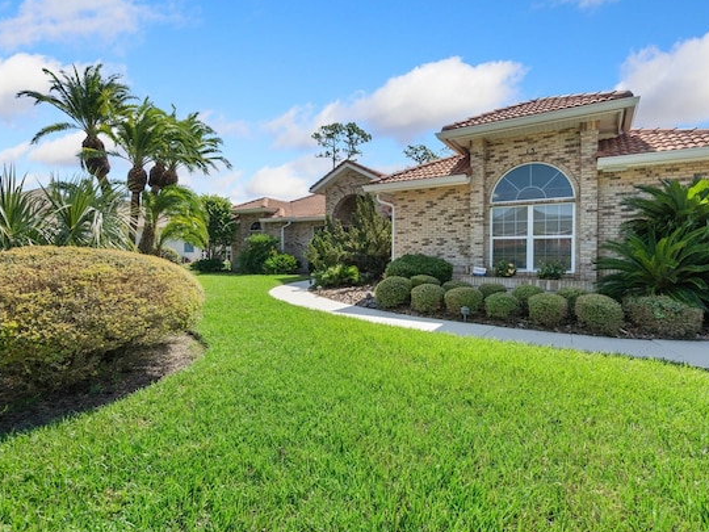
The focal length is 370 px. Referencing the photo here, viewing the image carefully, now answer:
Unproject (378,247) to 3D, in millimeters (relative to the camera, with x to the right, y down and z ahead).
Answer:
(964, -705, 14152)

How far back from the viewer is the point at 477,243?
1110 cm

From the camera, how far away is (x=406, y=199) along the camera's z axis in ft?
41.3

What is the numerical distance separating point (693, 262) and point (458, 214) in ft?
19.3

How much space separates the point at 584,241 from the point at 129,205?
36.0 feet

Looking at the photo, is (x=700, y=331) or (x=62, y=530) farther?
(x=700, y=331)

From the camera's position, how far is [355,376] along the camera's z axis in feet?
14.6

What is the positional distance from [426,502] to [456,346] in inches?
146

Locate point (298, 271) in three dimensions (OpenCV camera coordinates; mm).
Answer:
(-3356, 316, 22915)

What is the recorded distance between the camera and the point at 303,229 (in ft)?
78.0

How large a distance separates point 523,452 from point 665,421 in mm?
1590

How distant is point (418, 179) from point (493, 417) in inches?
372

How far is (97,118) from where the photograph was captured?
44.8ft

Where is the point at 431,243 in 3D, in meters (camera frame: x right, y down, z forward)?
(2.57, -0.74, 12.18)

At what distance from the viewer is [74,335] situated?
12.0 feet

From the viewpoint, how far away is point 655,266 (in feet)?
23.6

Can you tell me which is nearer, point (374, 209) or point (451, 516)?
point (451, 516)

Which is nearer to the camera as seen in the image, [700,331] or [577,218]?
[700,331]

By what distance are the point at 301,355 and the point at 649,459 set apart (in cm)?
396

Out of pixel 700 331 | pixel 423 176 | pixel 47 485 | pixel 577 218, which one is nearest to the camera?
pixel 47 485

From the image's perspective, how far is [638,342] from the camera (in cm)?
644

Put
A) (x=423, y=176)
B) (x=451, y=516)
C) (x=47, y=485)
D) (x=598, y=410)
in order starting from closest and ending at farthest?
(x=451, y=516) < (x=47, y=485) < (x=598, y=410) < (x=423, y=176)

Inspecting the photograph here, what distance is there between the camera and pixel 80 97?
533 inches
